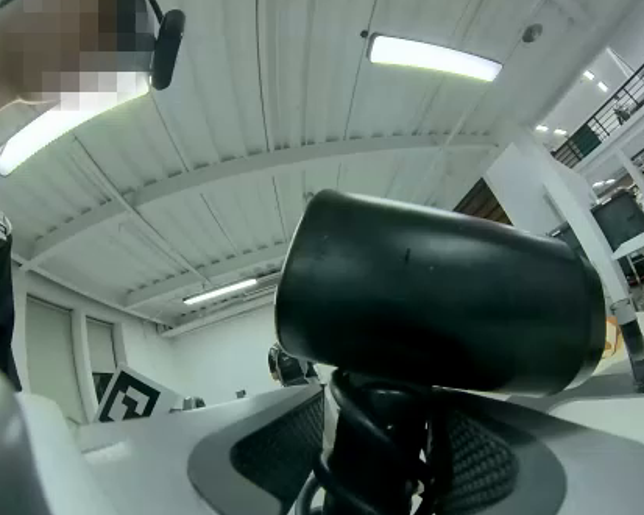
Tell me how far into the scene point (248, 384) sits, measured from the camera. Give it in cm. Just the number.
415.7
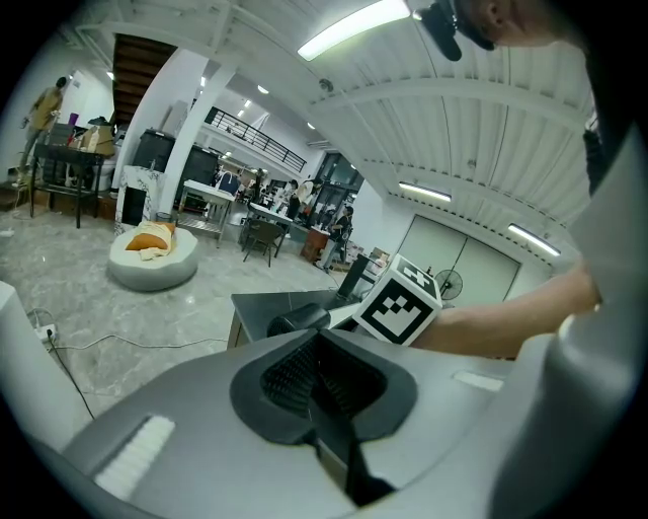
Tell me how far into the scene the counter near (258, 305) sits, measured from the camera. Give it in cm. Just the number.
32.8
